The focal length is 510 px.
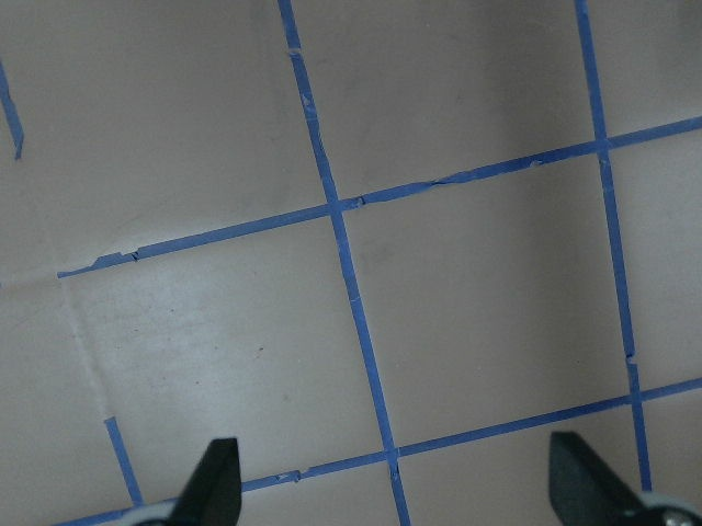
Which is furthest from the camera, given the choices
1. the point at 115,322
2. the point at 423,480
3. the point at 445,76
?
the point at 423,480

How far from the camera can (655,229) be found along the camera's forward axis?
456 mm

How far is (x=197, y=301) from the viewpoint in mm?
457

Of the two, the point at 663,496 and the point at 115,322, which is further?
the point at 663,496

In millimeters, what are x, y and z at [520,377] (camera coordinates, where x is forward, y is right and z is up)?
(478, 157, -107)

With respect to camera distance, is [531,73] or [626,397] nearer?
[531,73]

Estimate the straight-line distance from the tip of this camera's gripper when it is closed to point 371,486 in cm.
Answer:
36.9

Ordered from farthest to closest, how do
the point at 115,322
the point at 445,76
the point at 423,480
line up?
the point at 423,480, the point at 115,322, the point at 445,76

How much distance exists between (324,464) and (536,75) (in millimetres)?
400

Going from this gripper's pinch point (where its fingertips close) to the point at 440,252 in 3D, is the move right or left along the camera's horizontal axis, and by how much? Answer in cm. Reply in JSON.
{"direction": "right", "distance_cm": 6.6}

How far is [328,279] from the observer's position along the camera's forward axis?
0.457 meters

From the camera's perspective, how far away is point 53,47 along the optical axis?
41.7 centimetres

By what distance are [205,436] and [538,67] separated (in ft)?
1.457

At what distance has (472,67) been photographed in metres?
0.428

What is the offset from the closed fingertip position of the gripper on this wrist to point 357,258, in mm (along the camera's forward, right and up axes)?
(294, -8, 62)

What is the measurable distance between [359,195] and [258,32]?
0.157 meters

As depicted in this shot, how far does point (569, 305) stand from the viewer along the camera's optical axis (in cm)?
46.7

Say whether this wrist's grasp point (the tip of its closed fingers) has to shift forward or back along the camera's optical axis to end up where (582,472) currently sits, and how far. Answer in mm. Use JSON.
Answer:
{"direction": "back", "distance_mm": 36}

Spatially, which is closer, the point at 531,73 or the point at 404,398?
the point at 531,73

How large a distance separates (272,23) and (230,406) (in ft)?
1.110

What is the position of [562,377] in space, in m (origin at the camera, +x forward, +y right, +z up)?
(0.479, 0.196, -0.108)

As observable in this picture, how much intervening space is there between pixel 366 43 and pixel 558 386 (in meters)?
0.355

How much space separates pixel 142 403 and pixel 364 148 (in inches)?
12.19

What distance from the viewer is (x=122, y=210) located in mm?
441

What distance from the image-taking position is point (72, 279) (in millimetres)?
451

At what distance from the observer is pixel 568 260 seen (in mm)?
459

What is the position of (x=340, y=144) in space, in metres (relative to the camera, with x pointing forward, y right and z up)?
(0.436, -0.011, 0.102)
